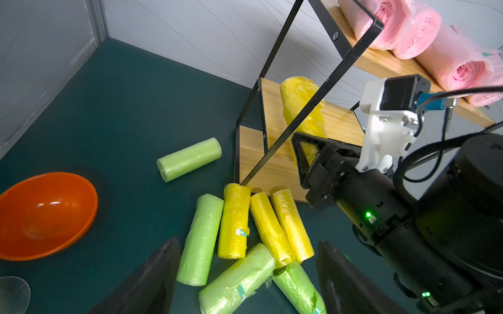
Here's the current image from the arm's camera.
The outermost yellow roll at (283, 203): nearer than 0.51 metres to the end effector's fingertips? -> Yes.
How much farther forward along the tool axis is the orange bowl at (49, 205) than the fingertips (meters)? -> About 0.145 metres.
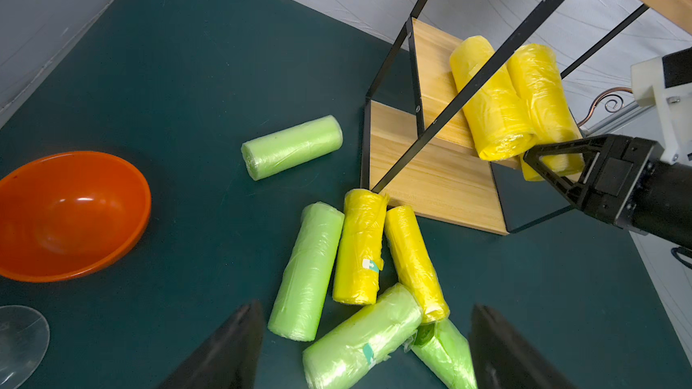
The yellow roll at (359, 260): nearer than 0.1 metres to the end effector's fingertips? -> No.
How much farther forward along the tool axis is the light green roll at (284, 149) than the fingertips (meters)? -> About 0.272 metres.
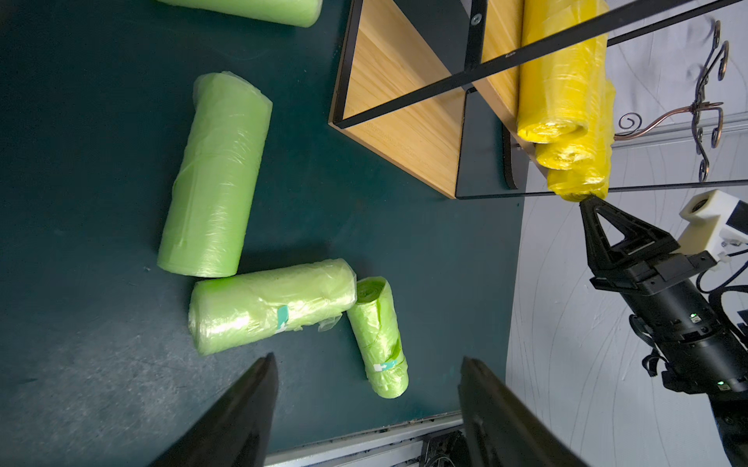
The light green roll at (247, 307): nearer than 0.1 metres to the end effector's fingertips? -> No.
How much farther forward along the tool axis is the outermost yellow roll at (557, 78) than the fingertips (meters)? -> About 0.152 metres.
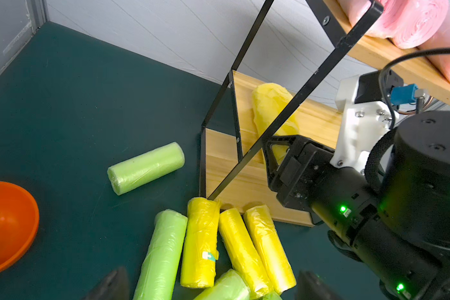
The light green roll at (137, 171): nearer than 0.7 metres to the end effector's fingertips? -> Yes.
How much farther forward along the tool axis is the outermost yellow roll at (258, 218) than the fingertips (meters)? -> About 0.258 metres.
